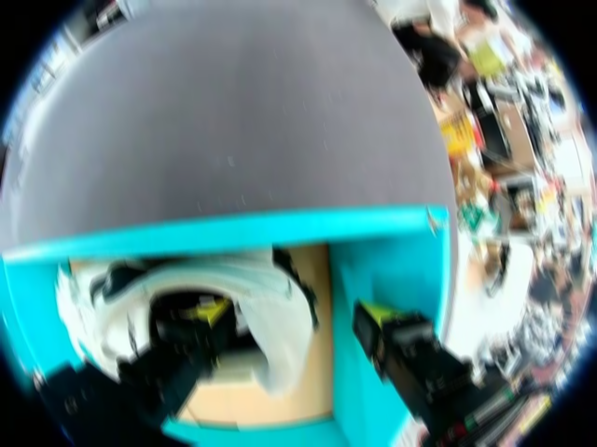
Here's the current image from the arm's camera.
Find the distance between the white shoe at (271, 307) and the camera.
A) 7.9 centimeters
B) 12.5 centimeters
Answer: A)
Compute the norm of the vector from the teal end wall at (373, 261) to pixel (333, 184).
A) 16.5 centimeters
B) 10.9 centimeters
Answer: B)
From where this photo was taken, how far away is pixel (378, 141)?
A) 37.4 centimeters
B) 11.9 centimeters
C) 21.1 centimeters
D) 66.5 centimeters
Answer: C)
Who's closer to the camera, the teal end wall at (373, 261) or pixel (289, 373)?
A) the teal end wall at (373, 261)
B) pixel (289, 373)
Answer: B)
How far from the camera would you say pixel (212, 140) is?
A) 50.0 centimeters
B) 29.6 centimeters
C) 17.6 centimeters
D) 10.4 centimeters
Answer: C)
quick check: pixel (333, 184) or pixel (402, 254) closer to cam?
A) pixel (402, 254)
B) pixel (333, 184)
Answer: A)
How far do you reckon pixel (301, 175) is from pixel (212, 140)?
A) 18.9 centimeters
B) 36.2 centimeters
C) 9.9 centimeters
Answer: C)
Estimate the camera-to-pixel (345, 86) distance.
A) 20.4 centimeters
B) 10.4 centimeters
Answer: A)
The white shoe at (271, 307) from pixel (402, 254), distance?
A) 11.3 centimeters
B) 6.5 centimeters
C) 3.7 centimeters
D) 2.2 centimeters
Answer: B)
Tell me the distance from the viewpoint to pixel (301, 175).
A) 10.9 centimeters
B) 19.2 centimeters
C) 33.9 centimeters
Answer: B)
